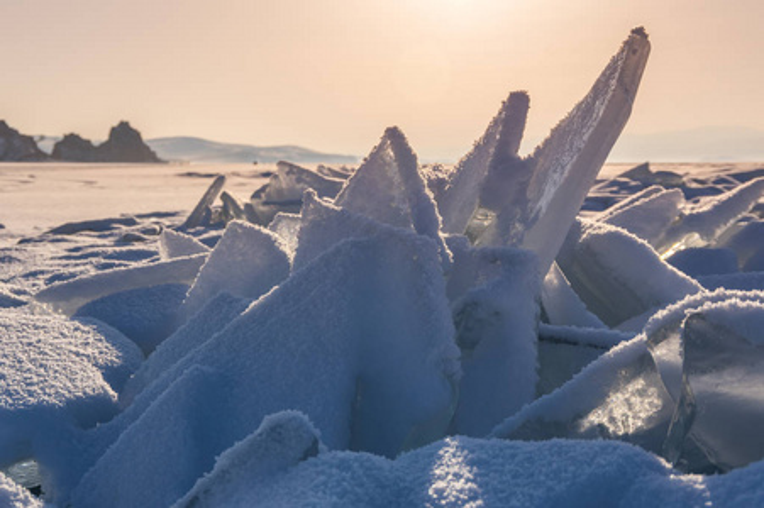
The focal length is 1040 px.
Determine the distance from the tilted ice sheet at <602, 403> to the broken ice block at <570, 160>. I need it in m. Tell me briefly. -> About 0.84 m, straight-line.
Tell me the distance from the camera to the broken ice block at <570, 160>. I need it in m. Tell me briefly. -> 2.62 m.
Depth to the tilted ice sheet at <602, 403>, please. I need it in m. Tell me briefly. -> Close to 1.96 m.
